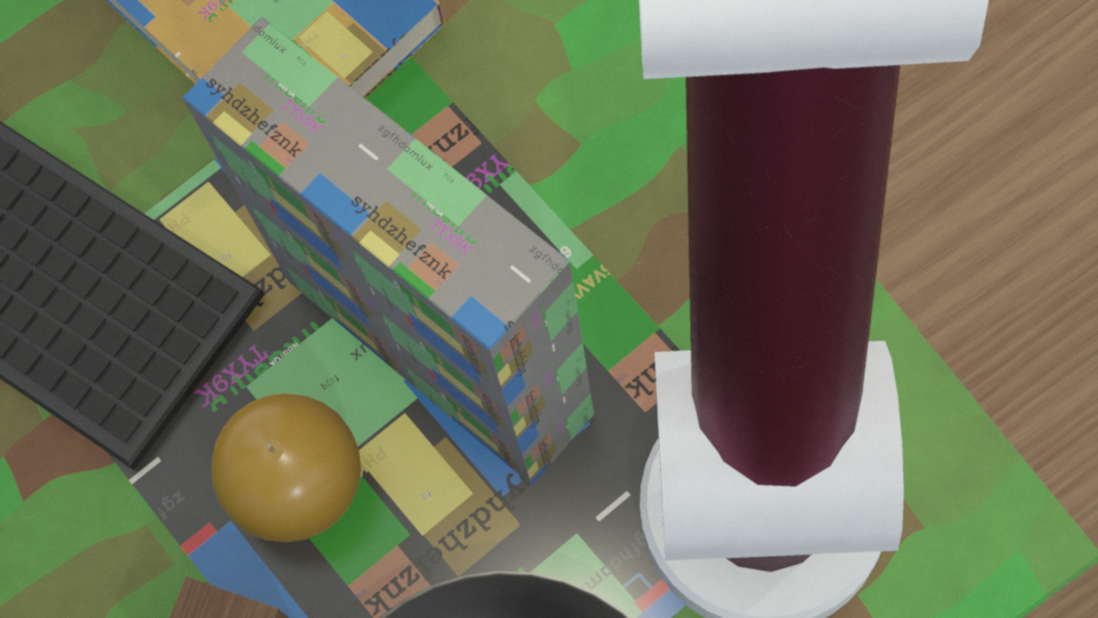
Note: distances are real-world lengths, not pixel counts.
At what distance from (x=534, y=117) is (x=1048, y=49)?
1072mm

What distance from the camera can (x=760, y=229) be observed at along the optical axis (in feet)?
2.486

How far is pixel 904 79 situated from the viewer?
6.883 feet

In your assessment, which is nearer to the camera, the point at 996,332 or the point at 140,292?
the point at 140,292

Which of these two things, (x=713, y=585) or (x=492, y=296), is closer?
(x=492, y=296)

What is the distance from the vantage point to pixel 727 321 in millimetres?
821

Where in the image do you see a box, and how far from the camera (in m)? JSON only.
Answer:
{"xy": [401, 249], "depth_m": 0.884}

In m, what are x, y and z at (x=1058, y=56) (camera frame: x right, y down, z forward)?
(0.553, -0.275, 2.095)

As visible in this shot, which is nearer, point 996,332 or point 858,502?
point 858,502

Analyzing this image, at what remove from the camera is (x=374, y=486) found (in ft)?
3.685

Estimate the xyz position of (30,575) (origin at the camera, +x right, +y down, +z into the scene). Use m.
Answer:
(-0.301, 0.155, 1.121)

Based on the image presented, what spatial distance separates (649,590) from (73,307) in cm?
38.2

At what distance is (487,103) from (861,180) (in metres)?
0.488

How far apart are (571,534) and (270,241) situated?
23.9 centimetres

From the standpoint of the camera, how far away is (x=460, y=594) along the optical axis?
1079 millimetres

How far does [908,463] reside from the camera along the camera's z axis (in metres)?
1.109

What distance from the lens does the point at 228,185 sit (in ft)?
3.905

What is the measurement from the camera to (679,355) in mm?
958
